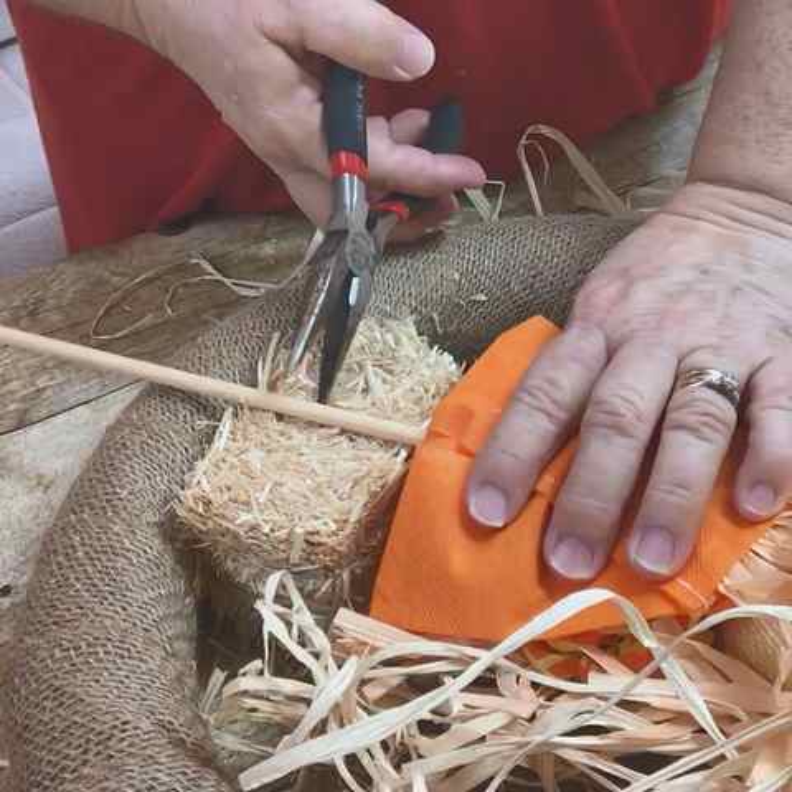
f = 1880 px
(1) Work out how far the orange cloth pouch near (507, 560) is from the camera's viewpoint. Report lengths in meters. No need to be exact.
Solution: Around 0.59 m
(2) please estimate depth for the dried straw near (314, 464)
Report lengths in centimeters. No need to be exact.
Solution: Around 62 cm
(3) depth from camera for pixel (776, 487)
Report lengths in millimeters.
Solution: Around 583 mm
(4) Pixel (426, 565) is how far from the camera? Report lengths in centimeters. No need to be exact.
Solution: Around 60 cm
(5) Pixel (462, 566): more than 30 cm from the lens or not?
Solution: Yes
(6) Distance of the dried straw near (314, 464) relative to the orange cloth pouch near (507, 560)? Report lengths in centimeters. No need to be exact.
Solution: Around 8 cm
